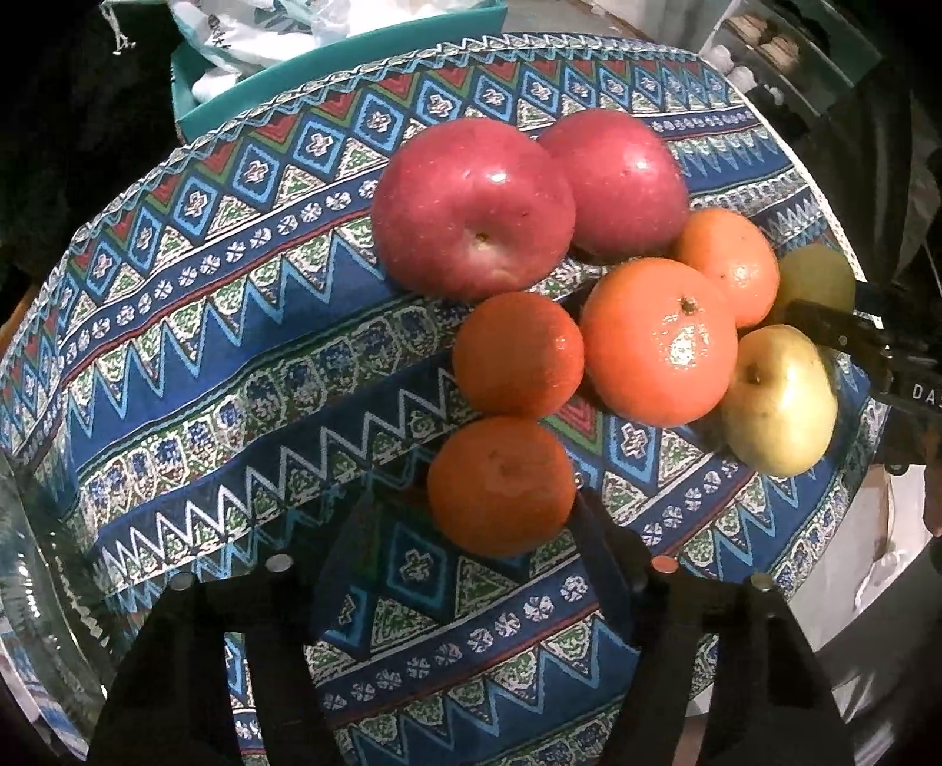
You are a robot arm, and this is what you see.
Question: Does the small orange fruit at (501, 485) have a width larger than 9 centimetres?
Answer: no

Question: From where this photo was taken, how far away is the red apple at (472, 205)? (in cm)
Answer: 9.7

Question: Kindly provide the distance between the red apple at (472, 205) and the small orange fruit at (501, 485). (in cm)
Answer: 8.2

